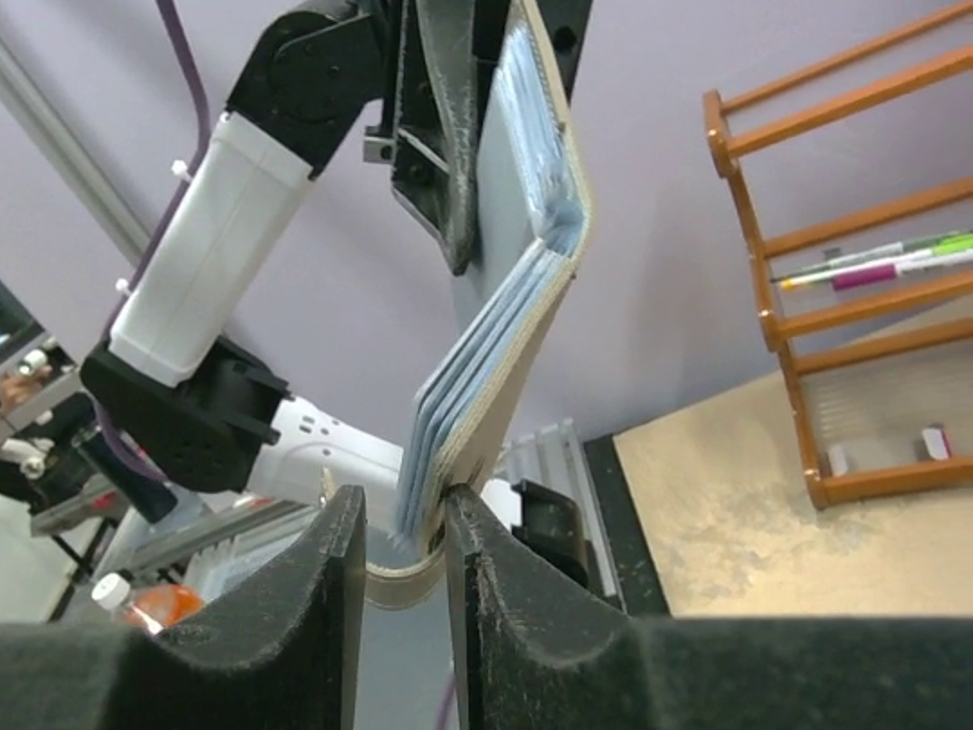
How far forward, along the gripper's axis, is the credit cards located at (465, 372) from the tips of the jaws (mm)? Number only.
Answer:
21
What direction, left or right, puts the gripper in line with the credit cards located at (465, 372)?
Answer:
right
